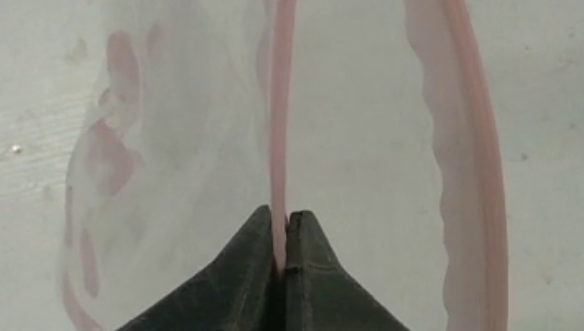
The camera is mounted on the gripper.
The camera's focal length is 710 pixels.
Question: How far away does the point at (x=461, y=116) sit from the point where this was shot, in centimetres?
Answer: From where the picture was taken, the point at (x=461, y=116) is about 48.6 cm away.

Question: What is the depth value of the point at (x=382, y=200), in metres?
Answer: The depth of the point at (x=382, y=200) is 0.477 m.

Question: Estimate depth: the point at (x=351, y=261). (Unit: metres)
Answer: Measured from the camera, the point at (x=351, y=261) is 0.472 m away.

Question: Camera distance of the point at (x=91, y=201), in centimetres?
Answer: The point at (x=91, y=201) lies at roughly 45.2 cm from the camera.

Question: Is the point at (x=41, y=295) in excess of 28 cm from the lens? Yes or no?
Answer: Yes.

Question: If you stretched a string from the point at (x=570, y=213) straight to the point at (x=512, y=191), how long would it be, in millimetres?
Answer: Straight-line distance, the point at (x=570, y=213) to the point at (x=512, y=191): 46 mm.

